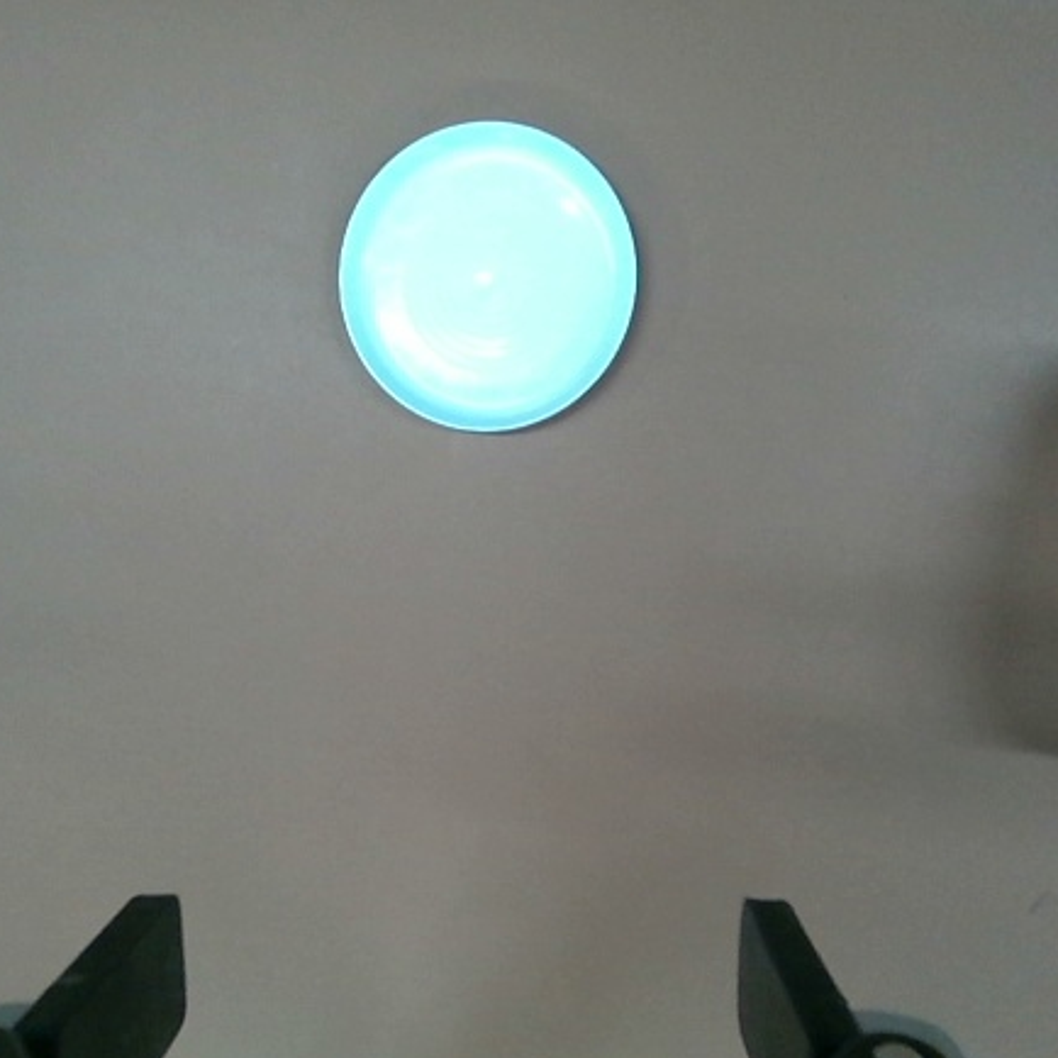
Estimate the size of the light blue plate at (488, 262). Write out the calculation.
Actual span ≈ 18.5 cm
Edge pixels: (487, 123), (487, 430)
Span in pixels = 430 - 123 = 307 px
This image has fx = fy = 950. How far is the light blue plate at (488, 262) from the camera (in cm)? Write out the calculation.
Distance = focal length × actual span / span in pixels = 950 × 18.5 / 307 = 57.2 cm
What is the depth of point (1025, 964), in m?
0.636
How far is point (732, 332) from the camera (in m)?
0.588
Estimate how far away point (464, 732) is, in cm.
64.6
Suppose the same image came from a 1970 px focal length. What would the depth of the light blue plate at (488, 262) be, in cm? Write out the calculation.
Distance = focal length × actual span / span in pixels = 1970 × 18.5 / 307 = 118.7 cm
